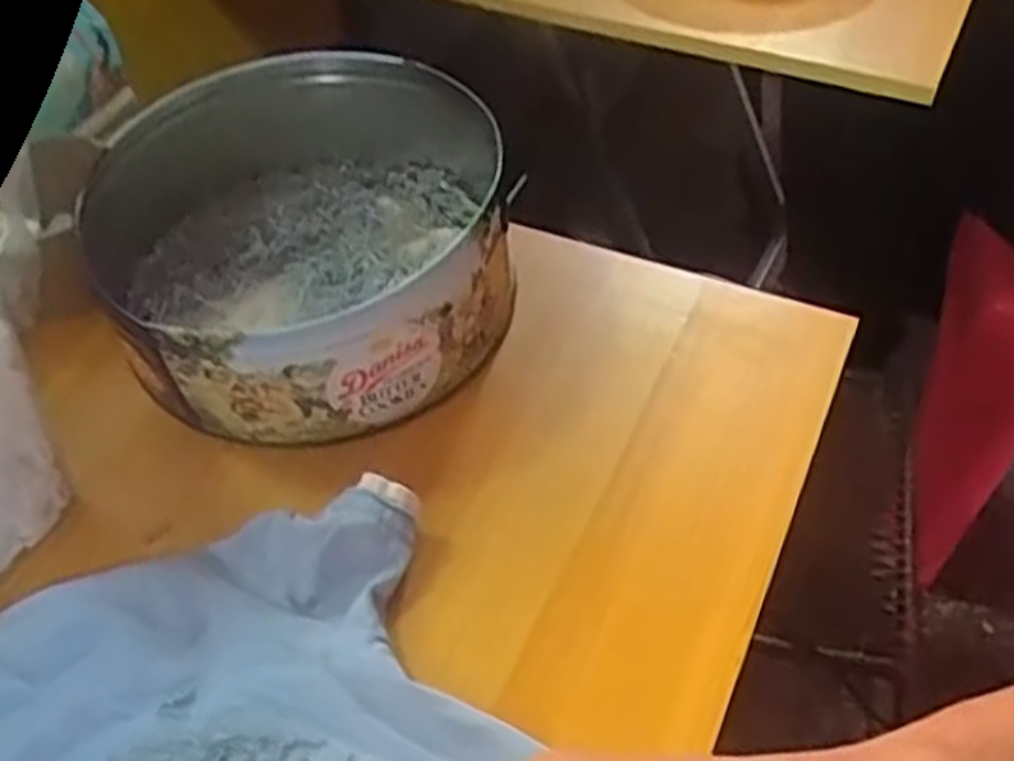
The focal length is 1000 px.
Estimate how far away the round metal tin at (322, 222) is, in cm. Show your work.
Opposite edges: (82, 245), (510, 248)
Actual span ≈ 20.8 cm
Span in pixels = √((510 − 82)² + (248 − 245)²) = 428 px
Distance = focal length × actual span ÷ span in pixels = 1000 × 20.8 ÷ 428 = 48.6 cm
